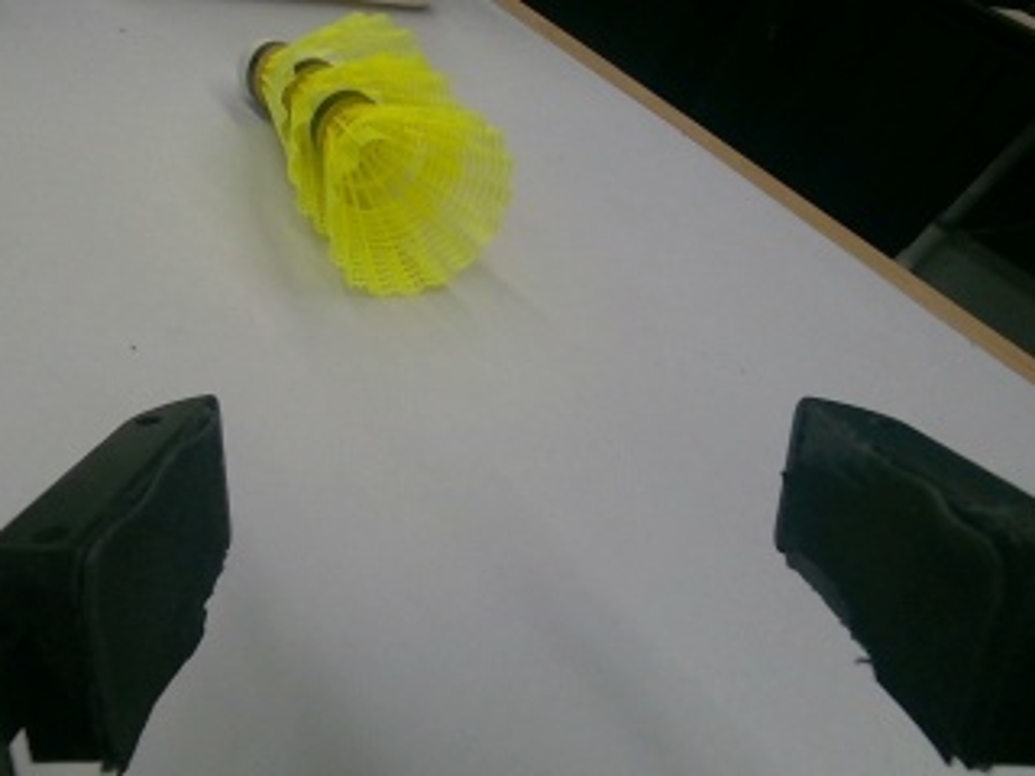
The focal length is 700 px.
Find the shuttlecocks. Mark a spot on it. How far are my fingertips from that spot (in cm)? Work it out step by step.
Where the fingertips would meet: at (497, 441), depth: about 11.2 cm
Shuttlecocks: at (386, 153), depth: about 23.7 cm
Ahead = object depth - fingertip depth = 23.7 - 11.2 = 12.5 cm
Right of the fingertips: about -2.7 cm
Down from the fingertips: about -8.8 cm
Straight-line distance = sqrt(ahead^2 + right^2 + down^2) = sqrt(12.5^2 + (-2.7)^2 + (-8.8)^2) = 15.5 cm
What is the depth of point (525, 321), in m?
0.248
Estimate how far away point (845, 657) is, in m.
0.190
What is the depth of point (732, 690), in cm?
17.2
